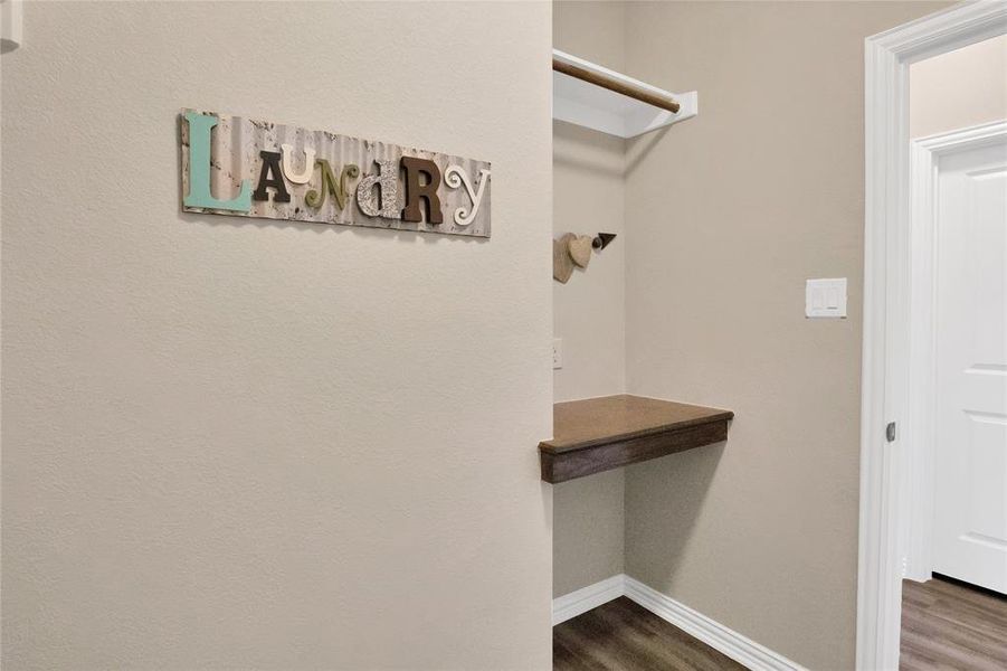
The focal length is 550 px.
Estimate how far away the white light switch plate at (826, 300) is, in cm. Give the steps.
Edge pixels: (804, 298), (847, 298)
Physical size ~ 13.5 cm
Apparent size = 847 - 804 = 43 px
Depth = focal length * physical size / apparent size = 550 * 13.5 / 43 = 172.7 cm
